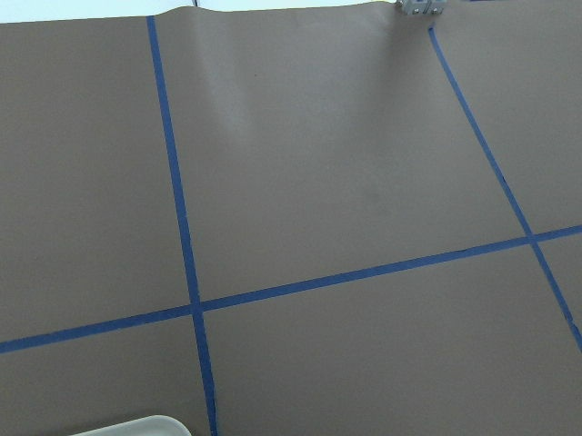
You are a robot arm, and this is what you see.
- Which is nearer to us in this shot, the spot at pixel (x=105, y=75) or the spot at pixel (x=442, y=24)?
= spot at pixel (x=105, y=75)
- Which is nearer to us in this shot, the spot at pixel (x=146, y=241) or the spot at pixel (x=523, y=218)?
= spot at pixel (x=146, y=241)
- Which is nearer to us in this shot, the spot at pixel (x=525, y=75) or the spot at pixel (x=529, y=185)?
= spot at pixel (x=529, y=185)
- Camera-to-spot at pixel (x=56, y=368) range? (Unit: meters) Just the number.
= 0.377
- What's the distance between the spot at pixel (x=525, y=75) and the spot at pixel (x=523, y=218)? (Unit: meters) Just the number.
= 0.246
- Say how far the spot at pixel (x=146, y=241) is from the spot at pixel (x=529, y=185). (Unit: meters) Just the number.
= 0.474
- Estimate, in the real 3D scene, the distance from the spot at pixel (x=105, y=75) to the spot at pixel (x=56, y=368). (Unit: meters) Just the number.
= 0.337
